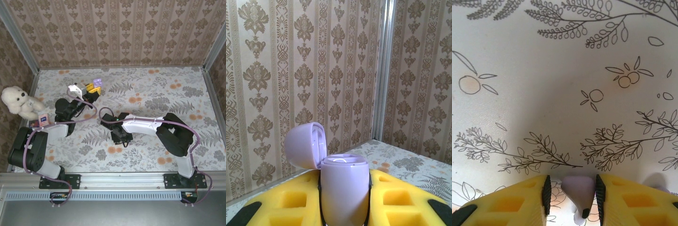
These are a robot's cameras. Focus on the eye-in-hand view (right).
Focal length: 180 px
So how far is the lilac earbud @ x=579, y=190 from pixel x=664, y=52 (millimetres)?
Straight-line distance, the lilac earbud @ x=579, y=190 to pixel x=664, y=52: 69 millimetres.
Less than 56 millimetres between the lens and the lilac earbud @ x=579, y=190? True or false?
False
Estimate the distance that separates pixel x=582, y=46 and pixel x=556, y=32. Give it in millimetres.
The real-world distance between pixel x=582, y=46 and pixel x=556, y=32 is approximately 11 millimetres.
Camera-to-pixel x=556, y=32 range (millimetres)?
The z-distance from the camera to pixel x=556, y=32 is 68 millimetres.
